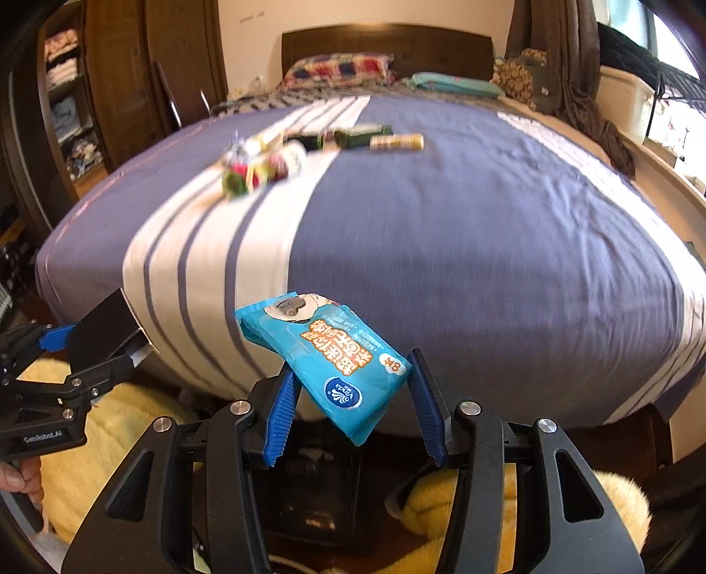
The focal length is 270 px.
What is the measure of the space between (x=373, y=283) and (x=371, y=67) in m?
1.568

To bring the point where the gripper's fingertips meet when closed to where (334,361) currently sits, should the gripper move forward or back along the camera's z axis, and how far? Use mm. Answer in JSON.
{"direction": "back", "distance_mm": 20}

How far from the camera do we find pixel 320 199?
22.0cm

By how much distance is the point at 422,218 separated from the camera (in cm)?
19.6

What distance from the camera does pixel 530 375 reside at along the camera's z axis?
162 millimetres

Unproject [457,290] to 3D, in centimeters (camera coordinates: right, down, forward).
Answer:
(6.8, 0.0, 16.8)

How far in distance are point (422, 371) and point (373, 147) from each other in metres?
0.297

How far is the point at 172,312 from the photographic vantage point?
0.205 meters

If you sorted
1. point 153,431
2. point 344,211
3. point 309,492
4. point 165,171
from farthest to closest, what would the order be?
point 309,492 → point 165,171 → point 344,211 → point 153,431

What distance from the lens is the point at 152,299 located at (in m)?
0.207

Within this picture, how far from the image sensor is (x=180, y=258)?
198mm

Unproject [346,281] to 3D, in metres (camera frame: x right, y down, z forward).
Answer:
(-0.004, -0.006, 0.178)

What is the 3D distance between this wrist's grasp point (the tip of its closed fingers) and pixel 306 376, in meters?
0.033

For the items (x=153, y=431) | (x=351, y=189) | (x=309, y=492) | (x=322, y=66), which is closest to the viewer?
(x=153, y=431)

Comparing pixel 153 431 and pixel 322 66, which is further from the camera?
pixel 322 66

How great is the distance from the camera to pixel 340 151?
32.2 cm

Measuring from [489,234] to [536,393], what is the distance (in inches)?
5.16

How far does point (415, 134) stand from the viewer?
38.0 cm

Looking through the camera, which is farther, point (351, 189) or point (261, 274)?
point (351, 189)

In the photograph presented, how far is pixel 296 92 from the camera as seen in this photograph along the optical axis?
1.203m

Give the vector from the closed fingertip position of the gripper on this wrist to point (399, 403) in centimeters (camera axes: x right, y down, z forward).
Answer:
(4.2, 6.8, 10.5)

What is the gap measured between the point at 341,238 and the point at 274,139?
271mm

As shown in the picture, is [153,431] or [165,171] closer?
[153,431]

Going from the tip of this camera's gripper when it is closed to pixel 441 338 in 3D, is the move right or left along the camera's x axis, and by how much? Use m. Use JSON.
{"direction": "right", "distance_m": 0.056}

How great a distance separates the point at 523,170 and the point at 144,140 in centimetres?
182.7

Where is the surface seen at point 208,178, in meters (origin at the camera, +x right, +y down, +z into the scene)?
(-0.195, -0.151, 0.307)

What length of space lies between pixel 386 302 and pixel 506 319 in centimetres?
8.3
